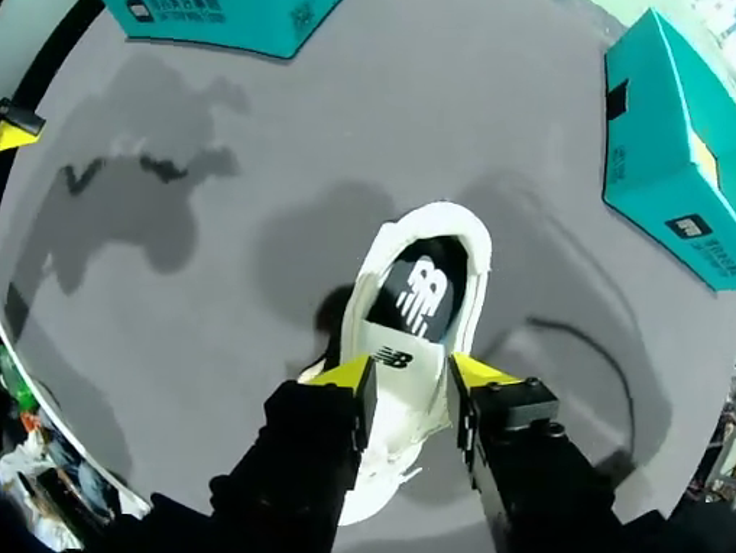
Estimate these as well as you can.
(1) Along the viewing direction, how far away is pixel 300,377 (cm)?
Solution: 26.3 cm
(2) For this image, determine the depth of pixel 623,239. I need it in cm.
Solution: 27.5 cm
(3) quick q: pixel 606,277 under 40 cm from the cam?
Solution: yes
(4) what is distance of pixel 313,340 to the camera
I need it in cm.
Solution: 26.9 cm
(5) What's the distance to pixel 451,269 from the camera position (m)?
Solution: 0.222 m
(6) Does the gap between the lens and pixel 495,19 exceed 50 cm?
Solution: no
